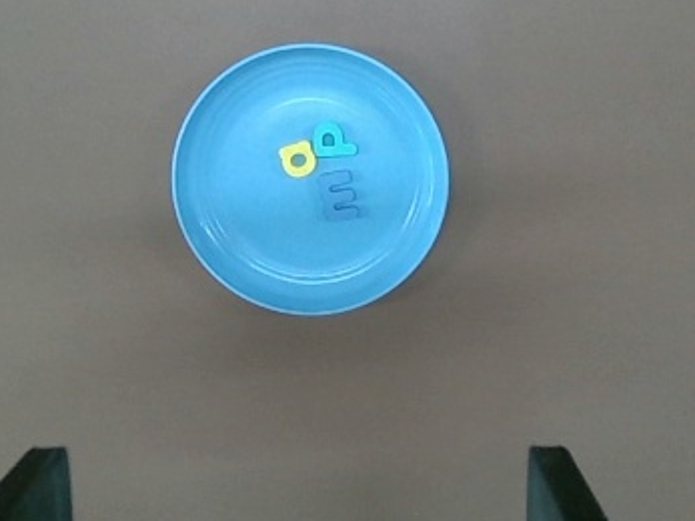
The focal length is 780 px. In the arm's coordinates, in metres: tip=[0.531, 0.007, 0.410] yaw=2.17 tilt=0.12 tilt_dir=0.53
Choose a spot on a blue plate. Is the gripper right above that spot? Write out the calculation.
Blue plate: pixel (311, 183)
Going straight down, the gripper lands at: (340, 139)
Offset right in the image ~ -0.023 m
Offset up in the image ~ -0.032 m
Image right, in the arm's axes = (cos(yaw), sin(yaw)) = (cos(2.17), sin(2.17)) = (-0.564, 0.826)
Image up, in the arm's axes = (-sin(yaw), cos(yaw)) = (-0.826, -0.564)
Move = offset right * image right + offset up * image up = -0.023 * (-0.564, 0.826) + (-0.032) * (-0.826, -0.564) = (0.039, -0.001) m
Target = tip + move = (0.531, 0.007) + (0.039, -0.001) = (0.570, 0.006) m
Distance to move = sqrt(0.039**2 + (-0.001)**2) = 0.039 m
Lined up (within 0.02 m)? 0.039 >= 0.02, so no
